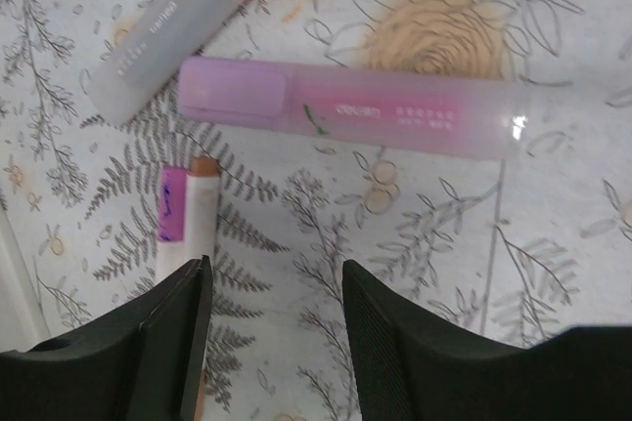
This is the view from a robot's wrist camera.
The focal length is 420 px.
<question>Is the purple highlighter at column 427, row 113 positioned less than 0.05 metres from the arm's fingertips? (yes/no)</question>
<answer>no</answer>
